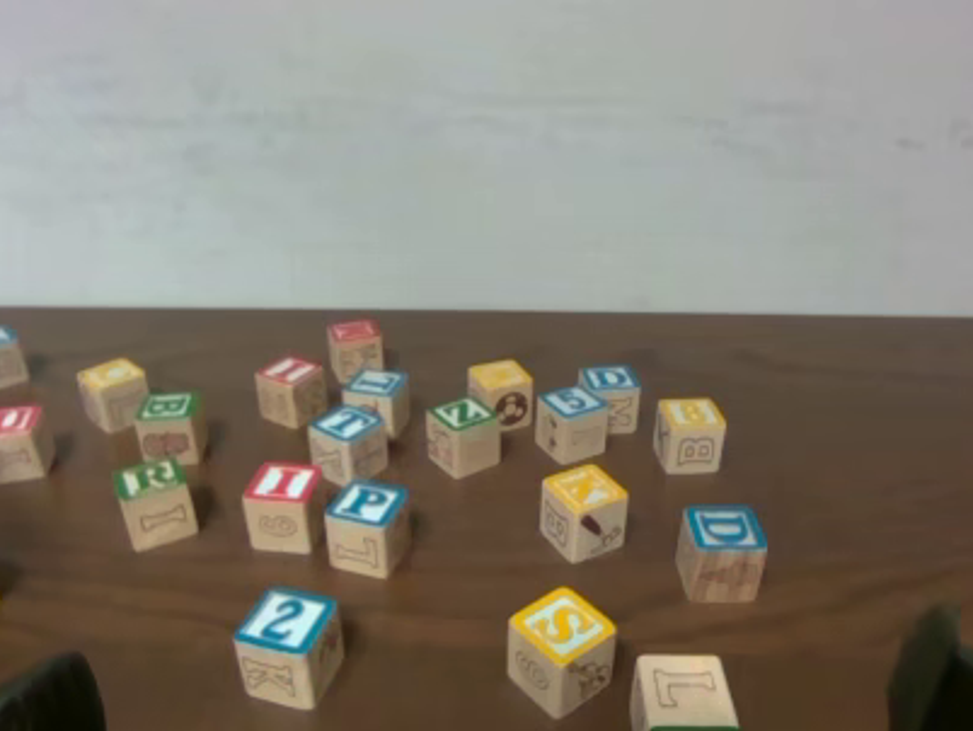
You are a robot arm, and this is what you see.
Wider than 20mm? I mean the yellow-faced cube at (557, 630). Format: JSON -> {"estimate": true}
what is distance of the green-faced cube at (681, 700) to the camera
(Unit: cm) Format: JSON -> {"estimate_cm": 25.9}
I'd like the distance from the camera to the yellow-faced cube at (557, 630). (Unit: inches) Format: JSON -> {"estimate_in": 11.1}
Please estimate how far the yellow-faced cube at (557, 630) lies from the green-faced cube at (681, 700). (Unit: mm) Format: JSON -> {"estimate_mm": 48}
